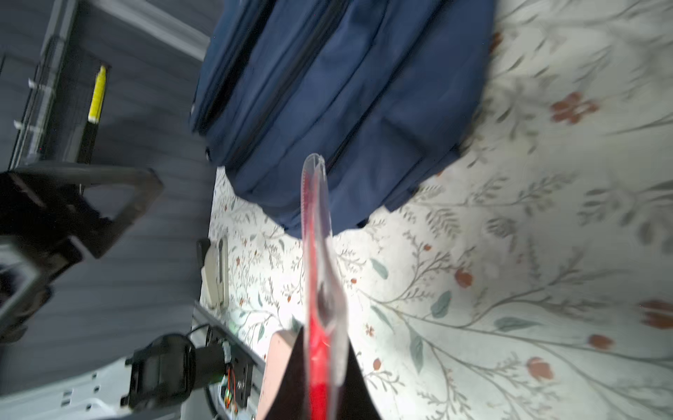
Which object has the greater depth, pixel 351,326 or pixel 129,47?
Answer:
pixel 129,47
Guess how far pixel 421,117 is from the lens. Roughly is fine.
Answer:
about 0.17 m
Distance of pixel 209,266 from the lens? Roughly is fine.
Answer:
about 0.51 m
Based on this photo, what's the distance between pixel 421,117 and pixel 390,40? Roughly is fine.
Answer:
about 0.05 m
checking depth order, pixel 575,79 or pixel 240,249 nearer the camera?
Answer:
pixel 575,79
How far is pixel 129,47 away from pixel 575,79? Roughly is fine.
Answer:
about 0.90 m
